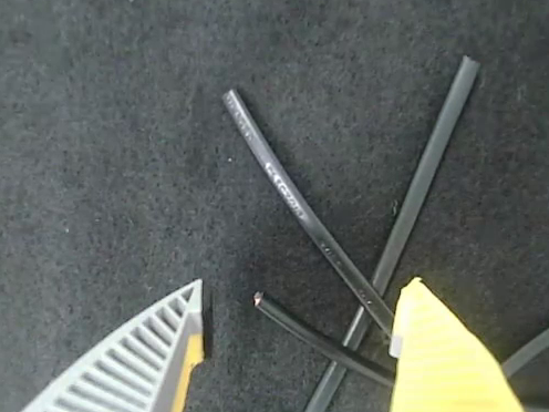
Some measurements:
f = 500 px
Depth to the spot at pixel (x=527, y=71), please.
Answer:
133 mm.
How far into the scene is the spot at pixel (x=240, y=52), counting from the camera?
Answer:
130 mm.
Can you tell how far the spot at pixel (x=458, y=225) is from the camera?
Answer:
138 mm.
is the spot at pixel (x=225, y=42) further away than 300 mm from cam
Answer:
Nope.
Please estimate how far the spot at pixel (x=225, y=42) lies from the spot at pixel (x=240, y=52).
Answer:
5 mm.
